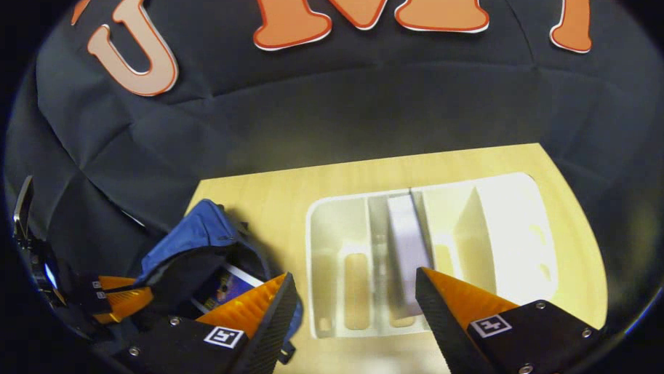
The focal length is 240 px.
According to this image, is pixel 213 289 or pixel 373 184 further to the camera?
pixel 373 184

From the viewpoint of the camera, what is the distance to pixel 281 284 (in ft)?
0.436

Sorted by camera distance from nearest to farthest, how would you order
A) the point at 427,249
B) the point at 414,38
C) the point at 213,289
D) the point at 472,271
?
the point at 427,249, the point at 414,38, the point at 472,271, the point at 213,289

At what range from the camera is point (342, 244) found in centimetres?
43.7

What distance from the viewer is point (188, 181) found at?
68.1 cm

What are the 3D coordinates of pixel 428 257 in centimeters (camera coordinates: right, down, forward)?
(9.2, 7.8, 20.0)

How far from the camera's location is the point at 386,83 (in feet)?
1.150

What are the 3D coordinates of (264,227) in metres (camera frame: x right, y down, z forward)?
(-0.165, 0.112, 0.544)

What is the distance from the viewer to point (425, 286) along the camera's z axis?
124 mm

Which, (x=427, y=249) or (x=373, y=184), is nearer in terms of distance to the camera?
(x=427, y=249)

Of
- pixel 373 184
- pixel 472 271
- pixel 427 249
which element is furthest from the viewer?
pixel 373 184

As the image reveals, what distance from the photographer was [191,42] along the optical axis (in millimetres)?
258

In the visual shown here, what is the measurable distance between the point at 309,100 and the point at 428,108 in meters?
0.228

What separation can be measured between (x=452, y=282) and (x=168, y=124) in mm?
619

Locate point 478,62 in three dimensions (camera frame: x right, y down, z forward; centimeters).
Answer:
(24.1, -23.3, 27.7)

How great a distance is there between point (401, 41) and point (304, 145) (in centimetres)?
34.0

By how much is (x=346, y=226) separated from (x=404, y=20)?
1.237 feet

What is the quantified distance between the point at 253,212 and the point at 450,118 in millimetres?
534

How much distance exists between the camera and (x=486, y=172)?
48.4cm

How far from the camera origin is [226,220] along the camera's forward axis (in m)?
0.437

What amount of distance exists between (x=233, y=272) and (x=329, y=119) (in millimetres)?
410

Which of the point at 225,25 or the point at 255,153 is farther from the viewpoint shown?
the point at 255,153

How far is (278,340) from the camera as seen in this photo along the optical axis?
0.094 meters
